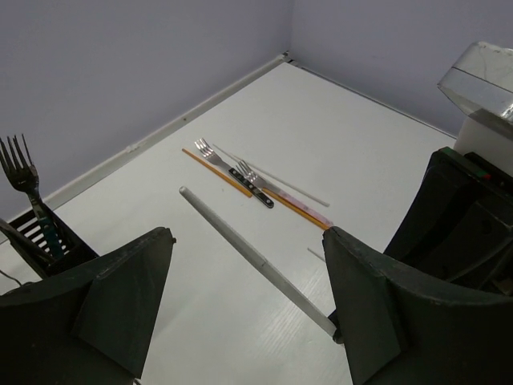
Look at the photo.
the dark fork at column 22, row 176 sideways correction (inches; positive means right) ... -10
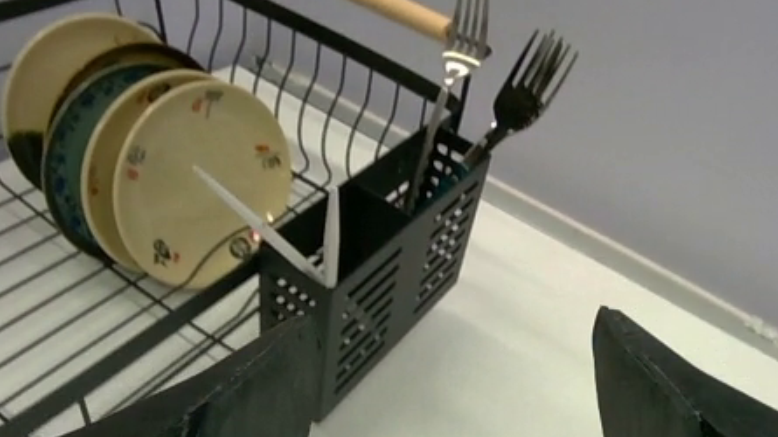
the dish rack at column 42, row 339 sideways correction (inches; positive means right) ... -11
